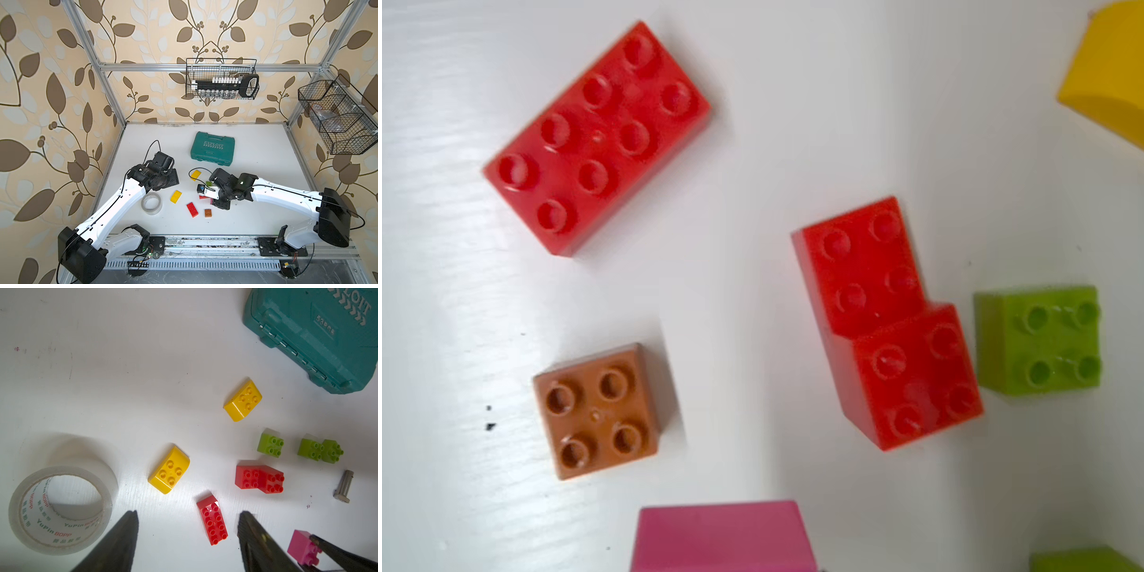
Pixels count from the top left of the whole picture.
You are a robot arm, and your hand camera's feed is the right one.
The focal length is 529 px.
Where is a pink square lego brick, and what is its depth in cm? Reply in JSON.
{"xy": [719, 551], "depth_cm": 9.2}
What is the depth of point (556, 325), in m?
0.176
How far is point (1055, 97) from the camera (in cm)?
18.3
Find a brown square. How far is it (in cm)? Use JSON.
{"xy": [600, 409], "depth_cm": 16.1}
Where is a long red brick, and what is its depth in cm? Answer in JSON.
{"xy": [600, 133], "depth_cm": 15.7}
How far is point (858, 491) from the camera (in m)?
0.189
